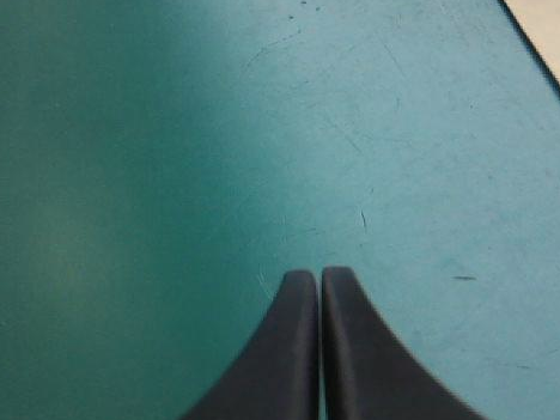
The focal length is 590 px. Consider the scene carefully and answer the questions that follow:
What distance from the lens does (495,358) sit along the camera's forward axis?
0.821 ft

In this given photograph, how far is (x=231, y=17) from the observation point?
13.61 inches

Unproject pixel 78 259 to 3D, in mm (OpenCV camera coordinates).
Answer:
(-96, 23, 293)

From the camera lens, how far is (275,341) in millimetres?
90

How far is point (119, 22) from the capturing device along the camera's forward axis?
0.354 meters

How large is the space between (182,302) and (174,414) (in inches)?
1.84

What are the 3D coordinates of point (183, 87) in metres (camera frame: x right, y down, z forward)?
(-0.054, -0.068, 0.328)

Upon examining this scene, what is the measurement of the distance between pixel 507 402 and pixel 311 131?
0.154 metres

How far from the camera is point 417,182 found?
28.7 cm

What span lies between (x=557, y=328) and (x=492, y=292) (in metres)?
0.029

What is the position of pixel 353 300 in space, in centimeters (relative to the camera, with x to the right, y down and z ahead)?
(1.2, 1.5, 10.1)

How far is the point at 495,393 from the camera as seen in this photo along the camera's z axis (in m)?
0.246

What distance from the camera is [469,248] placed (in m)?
0.271

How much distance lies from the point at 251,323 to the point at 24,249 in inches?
4.70

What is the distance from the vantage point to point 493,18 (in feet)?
1.052

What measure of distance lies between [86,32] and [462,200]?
0.238 meters

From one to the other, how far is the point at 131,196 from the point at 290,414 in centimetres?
24.6

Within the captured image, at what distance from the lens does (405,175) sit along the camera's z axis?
29.0cm
